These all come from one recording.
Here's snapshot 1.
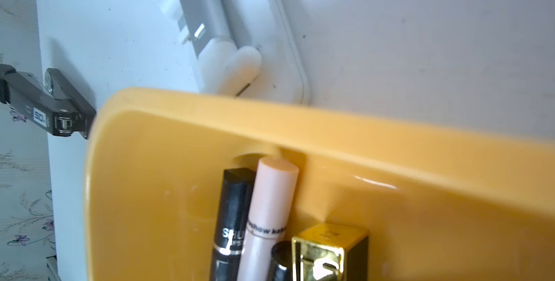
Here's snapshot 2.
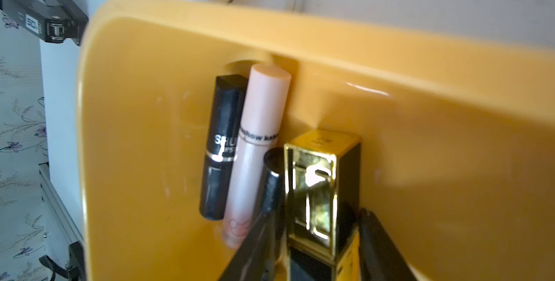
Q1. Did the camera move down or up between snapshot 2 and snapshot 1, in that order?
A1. up

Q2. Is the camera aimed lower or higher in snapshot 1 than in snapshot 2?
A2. higher

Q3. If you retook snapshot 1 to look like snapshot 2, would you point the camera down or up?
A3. down

